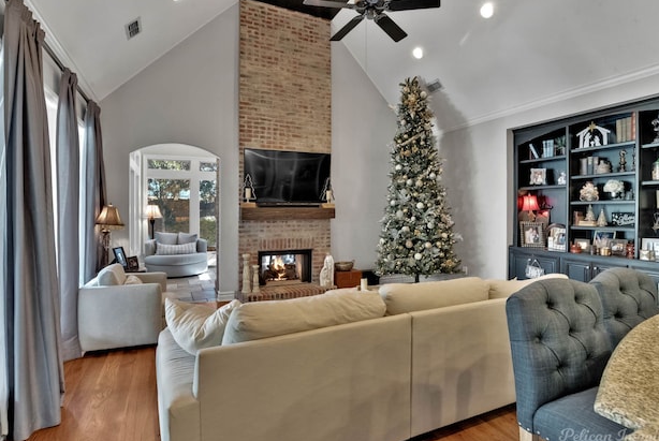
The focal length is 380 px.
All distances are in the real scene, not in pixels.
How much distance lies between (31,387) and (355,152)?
545 centimetres

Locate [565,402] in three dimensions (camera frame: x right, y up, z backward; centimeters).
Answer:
(85, -66, -134)

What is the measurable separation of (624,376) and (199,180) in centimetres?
988

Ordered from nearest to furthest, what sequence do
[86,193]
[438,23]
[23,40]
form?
[23,40]
[86,193]
[438,23]

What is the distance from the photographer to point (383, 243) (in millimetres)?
5943

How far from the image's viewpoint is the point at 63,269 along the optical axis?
338 centimetres

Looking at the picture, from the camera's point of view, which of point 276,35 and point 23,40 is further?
point 276,35

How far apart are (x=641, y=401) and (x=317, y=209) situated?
18.1 feet

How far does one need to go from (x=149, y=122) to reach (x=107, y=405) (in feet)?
12.9

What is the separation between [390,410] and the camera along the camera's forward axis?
81.4 inches

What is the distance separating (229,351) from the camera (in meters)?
1.69

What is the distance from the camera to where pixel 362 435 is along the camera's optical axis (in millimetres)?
2005

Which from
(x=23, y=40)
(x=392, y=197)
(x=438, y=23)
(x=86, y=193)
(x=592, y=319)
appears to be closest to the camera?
(x=592, y=319)

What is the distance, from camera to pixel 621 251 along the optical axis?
4.47 metres

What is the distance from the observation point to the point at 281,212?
5937mm

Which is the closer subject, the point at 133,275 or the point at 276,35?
the point at 133,275

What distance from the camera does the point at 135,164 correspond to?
7808 mm

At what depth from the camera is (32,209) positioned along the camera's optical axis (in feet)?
7.88

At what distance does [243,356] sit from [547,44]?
4794mm

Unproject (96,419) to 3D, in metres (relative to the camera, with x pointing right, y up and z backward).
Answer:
(-1.54, -1.31, -2.51)

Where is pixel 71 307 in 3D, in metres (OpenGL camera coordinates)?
(-2.37, -0.80, -3.50)

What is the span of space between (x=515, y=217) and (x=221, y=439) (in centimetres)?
524

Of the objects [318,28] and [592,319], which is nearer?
[592,319]
